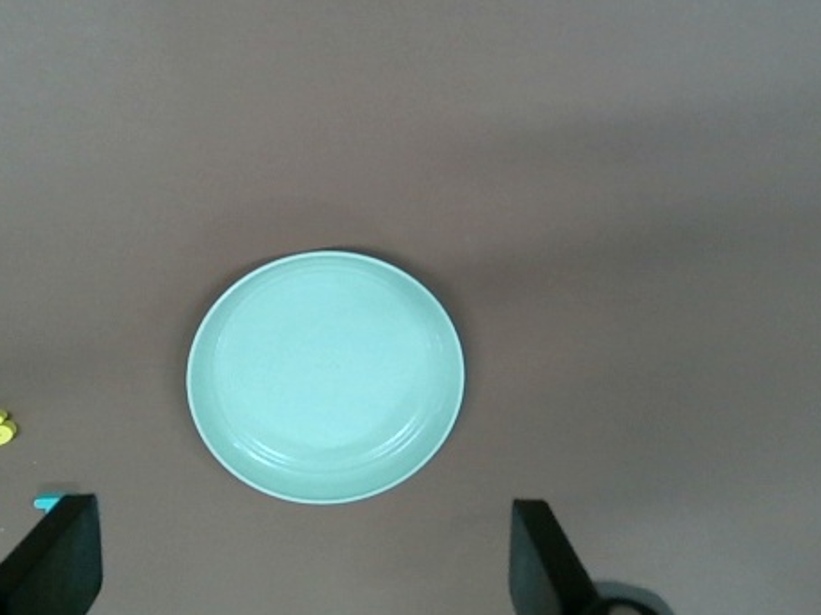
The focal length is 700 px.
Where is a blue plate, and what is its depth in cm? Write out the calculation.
Location: (327, 374)
Edge pixels: (188, 376), (462, 376)
Apparent span = 462 - 188 = 274 px
Real span ≈ 19.7 cm
Depth = focal length · real span / apparent span = 700 · 19.7 / 274 = 50.3 cm
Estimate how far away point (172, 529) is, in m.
0.552
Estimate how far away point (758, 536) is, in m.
0.596
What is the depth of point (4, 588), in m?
0.114
